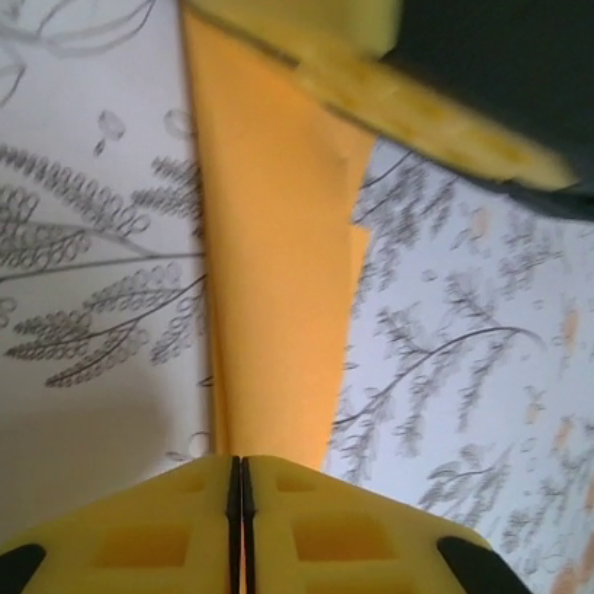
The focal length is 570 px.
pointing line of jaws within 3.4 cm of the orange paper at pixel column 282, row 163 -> no
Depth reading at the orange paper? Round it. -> 11 cm
